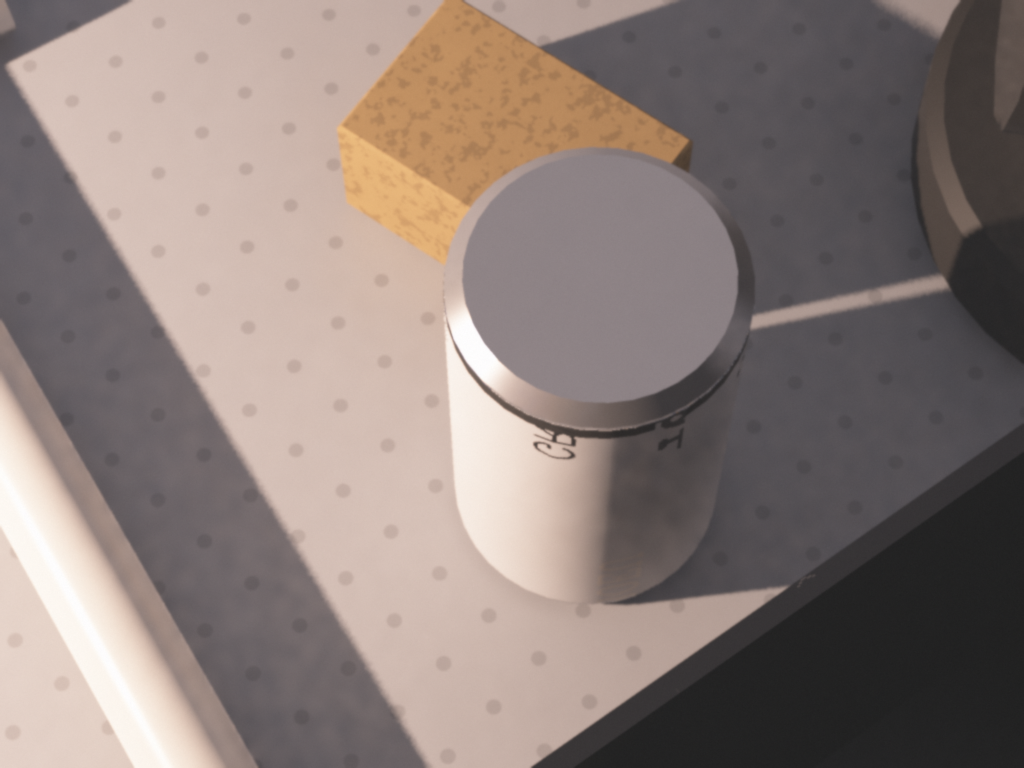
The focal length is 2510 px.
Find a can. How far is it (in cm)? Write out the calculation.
Location: (593, 369)
Opposite edges: (448, 375), (740, 375)
Span in the image = 740 - 448 = 292 px
Physical span ~ 6.4 cm
Distance from the camera = focal length * physical span / span in the image = 2510 * 6.4 / 292 = 55.0 cm
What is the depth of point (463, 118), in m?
0.63
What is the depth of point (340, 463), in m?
0.64
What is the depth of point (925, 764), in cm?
60.7
